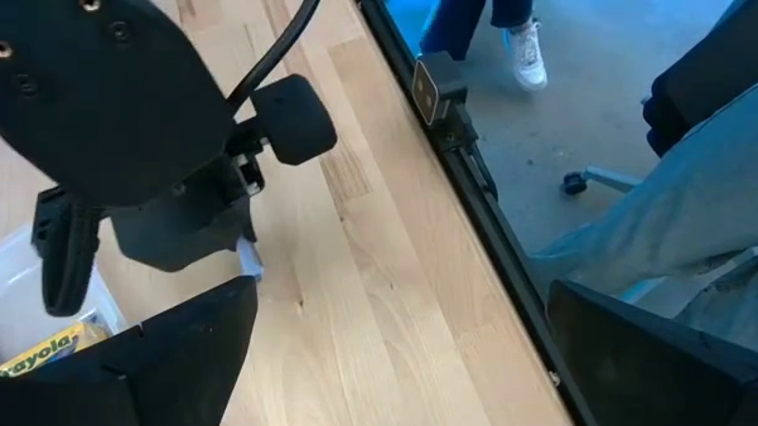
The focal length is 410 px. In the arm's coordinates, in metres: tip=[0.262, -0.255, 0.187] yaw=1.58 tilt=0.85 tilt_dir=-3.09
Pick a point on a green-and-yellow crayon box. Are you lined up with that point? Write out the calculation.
Green-and-yellow crayon box: at (34, 351)
Going straight down, the gripper lands at: (395, 394)
Offset right in the image ≈ -0.248 m
Offset up in the image ≈ 0.026 m
Image right, in the arm's axes = (cos(yaw), sin(yaw)) = (cos(1.58), sin(1.58)) = (-0.009, 1.000)
Image up, in the arm's axes = (-sin(yaw), cos(yaw)) = (-1.000, -0.009)
Move = offset right × image right + offset up × image up = -0.248 × (-0.009, 1.000) + 0.026 × (-1.000, -0.009) = (-0.024, -0.248) m
Goal = tip + move = (0.262, -0.255) + (-0.024, -0.248) = (0.238, -0.503) m
Length of the move = √((-0.024)² + (-0.248)²) = 0.249 m
Lined up (within 0.02 m)? 0.249 ≥ 0.02, so no
